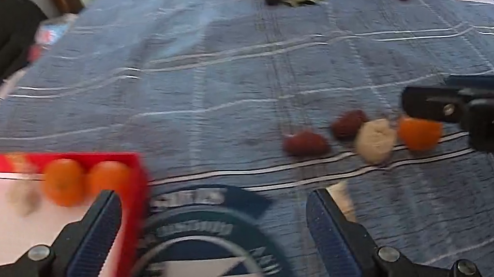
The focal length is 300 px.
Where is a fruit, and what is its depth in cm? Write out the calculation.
Position in the image: (303, 144)
Endpoints: (282, 144), (328, 142)
Apparent size = sqrt((328 - 282)^2 + (144 - 142)^2) = 46 px
Actual size ≈ 3.1 cm
Distance = focal length * actual size / apparent size = 300 * 3.1 / 46 = 20.2 cm
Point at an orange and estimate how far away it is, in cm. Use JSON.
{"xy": [64, 174], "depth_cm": 18.7}
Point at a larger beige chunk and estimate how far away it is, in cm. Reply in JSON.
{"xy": [375, 140], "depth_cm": 17.4}
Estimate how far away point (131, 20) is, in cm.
43.7
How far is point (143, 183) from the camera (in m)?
0.197
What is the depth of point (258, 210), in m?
0.176
